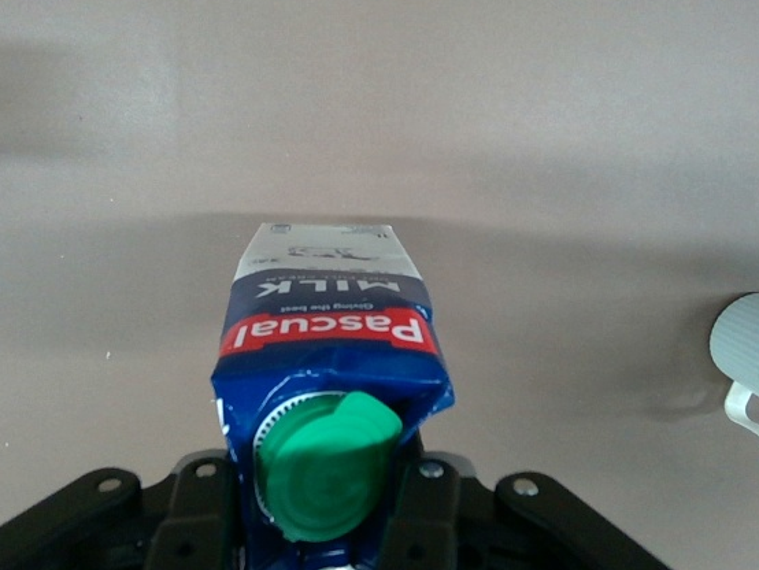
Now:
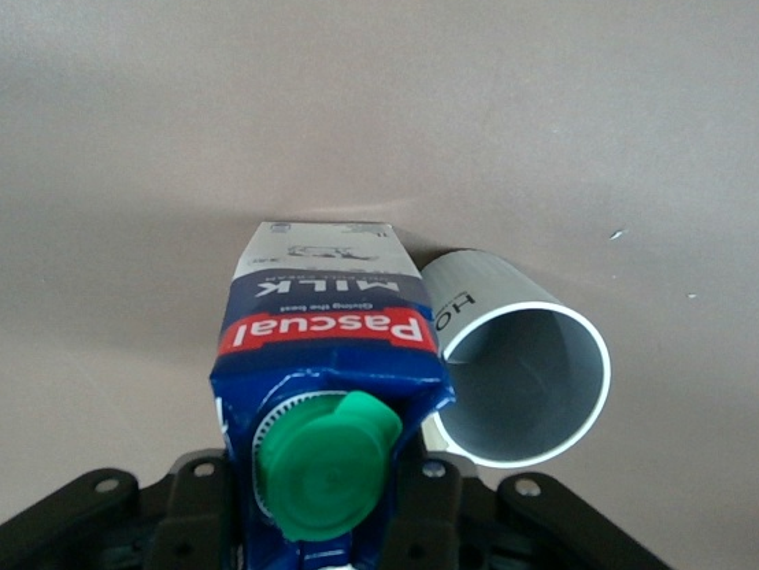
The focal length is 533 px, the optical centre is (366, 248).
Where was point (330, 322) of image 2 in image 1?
moved
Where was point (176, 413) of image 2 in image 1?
[553, 448]
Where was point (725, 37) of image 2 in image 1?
out of view
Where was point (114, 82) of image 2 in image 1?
[505, 229]
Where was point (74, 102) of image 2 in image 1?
[480, 247]
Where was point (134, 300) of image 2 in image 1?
[523, 373]
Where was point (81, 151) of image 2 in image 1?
[485, 279]
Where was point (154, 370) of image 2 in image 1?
[537, 420]
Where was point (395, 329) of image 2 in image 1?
moved
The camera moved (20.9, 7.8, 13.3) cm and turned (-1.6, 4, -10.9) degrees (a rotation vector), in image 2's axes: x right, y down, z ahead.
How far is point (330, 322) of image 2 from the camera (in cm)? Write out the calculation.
In image 1: it moved, so can't triangulate
Depth ≈ 14.2 cm
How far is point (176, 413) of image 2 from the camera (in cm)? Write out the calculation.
In image 1: (553, 448)
Lens distortion: small
With the camera's turn undone = (553, 448) rotated by (1.6, -4, 10.9) degrees = (472, 455)
Parallax in x = 472 - 176 = 296 px
Pixels from centre = 472 - 366 = 106 px
Depth = (focal length × move right - pixels from centre × move ahead) / parallax = (533 × 20.9 - 106 × 13.3) / 296 = (11139.7 - 1409.8) / 296 = 9729.9 / 296 = 32.9 cm
